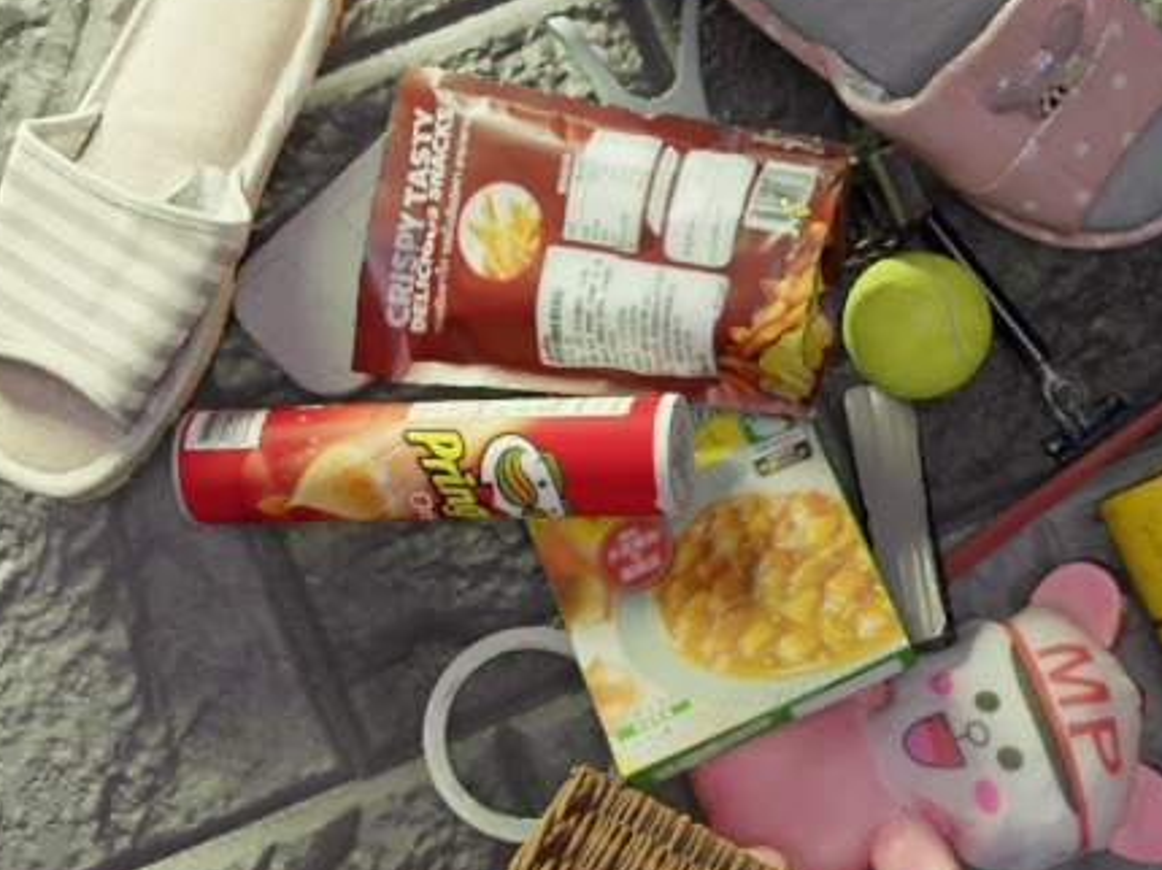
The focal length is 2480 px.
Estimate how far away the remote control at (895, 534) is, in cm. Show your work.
Edge pixels: (870, 385), (926, 650)
Physical size parallel to the image plane ≈ 11.9 cm
Apparent size = sqrt((926 - 870)^2 + (650 - 385)^2) = 271 px
Distance from the camera = focal length * physical size / apparent size = 2480 * 11.9 / 271 = 108.9 cm
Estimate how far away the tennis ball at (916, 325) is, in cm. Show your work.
Edge pixels: (840, 325), (994, 325)
Physical size parallel to the image plane ≈ 6.8 cm
Apparent size = 994 - 840 = 154 px
Distance from the camera = focal length * physical size / apparent size = 2480 * 6.8 / 154 = 109.5 cm
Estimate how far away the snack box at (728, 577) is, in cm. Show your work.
Edge pixels: (560, 629), (859, 503)
Physical size parallel to the image plane ≈ 13.9 cm
Apparent size = sqrt((859 - 560)^2 + (629 - 503)^2) = 324 px
Distance from the camera = focal length * physical size / apparent size = 2480 * 13.9 / 324 = 106.4 cm
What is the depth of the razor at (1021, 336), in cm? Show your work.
Edge pixels: (930, 206), (1075, 459)
Physical size parallel to the image plane ≈ 13.2 cm
Apparent size = sqrt((1075 - 930)^2 + (459 - 206)^2) = 292 px
Distance from the camera = focal length * physical size / apparent size = 2480 * 13.2 / 292 = 112.1 cm
